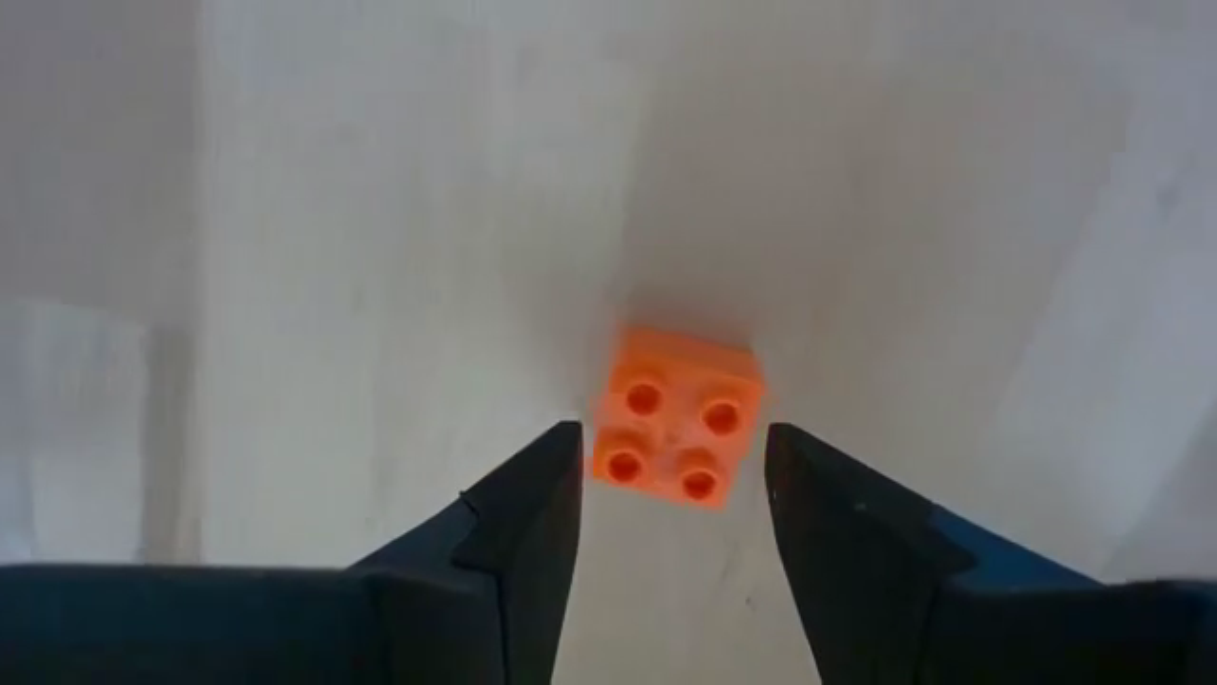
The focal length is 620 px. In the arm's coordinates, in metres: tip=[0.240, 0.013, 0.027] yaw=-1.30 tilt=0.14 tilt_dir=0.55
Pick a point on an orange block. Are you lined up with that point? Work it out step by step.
Orange block: pixel (679, 419)
Going straight down, the gripper lands at: (666, 420)
Gap right in the picture ~ 0.003 m
Gap up in the picture ~ -0.001 m
Picture right, in the arm's axes = (cos(yaw), sin(yaw)) = (cos(-1.30), sin(-1.30)) = (0.267, -0.964)
Picture up, in the arm's axes = (-sin(yaw), cos(yaw)) = (0.964, 0.267)
Move = gap right * picture right + gap up * picture up = 0.003 * (0.267, -0.964) + (-0.001) * (0.964, 0.267) = (0.000, -0.003) m
Target = tip + move = (0.240, 0.013) + (0.000, -0.003) = (0.240, 0.010) m
Length of the move = sqrt(0.000**2 + (-0.003)**2) = 0.003 m
Lined up (within 0.02 m)? 0.003 < 0.02, so yes
